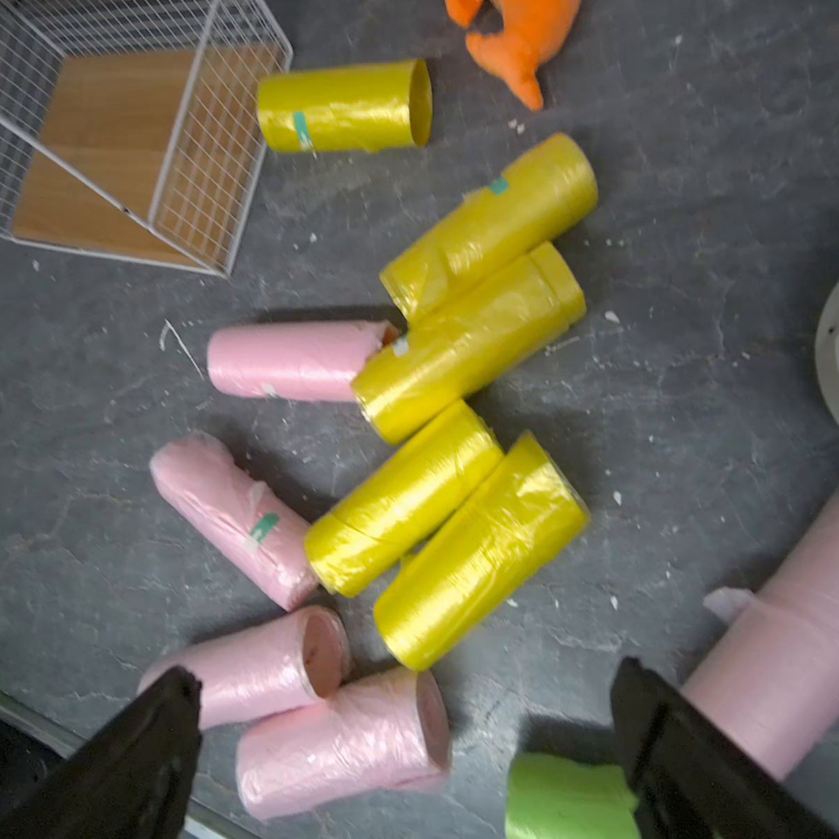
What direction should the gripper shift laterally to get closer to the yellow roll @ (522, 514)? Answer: right
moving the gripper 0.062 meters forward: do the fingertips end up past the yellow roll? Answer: no
